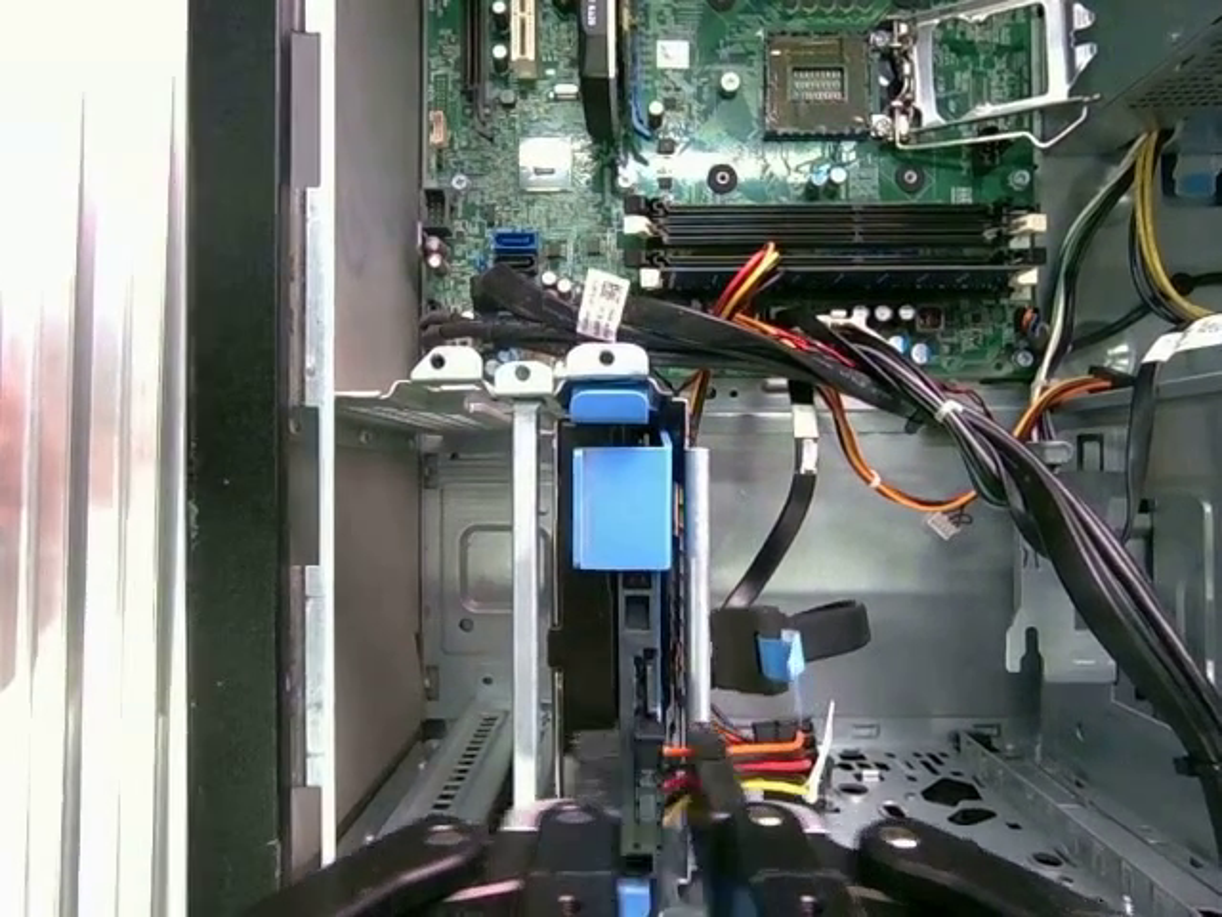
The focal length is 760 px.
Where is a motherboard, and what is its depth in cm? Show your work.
Position in the image: (646, 142)
Endpoints: (425, 181), (1034, 191)
Span in the image = sqrt((1034 - 425)**2 + (191 - 181)**2) = 609 px
Real span ~ 24.3 cm
Distance = focal length * real span / span in the image = 760 * 24.3 / 609 = 30.3 cm
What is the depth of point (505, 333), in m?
0.248
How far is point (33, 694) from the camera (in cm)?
32.2
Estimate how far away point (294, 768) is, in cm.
15.0
